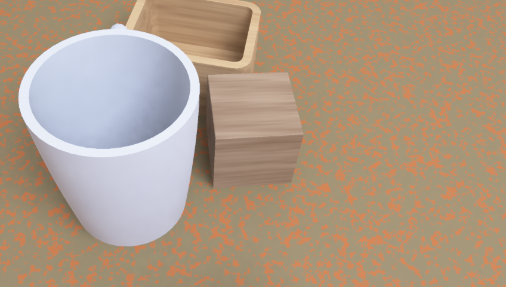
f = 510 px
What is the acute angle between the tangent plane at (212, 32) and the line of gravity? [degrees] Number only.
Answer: 0
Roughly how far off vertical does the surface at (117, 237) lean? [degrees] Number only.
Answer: 7
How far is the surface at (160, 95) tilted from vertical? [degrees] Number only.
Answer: 4
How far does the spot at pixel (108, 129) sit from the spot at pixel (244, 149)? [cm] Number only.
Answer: 8.0
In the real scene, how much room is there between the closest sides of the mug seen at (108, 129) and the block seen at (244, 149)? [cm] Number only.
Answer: 1.1
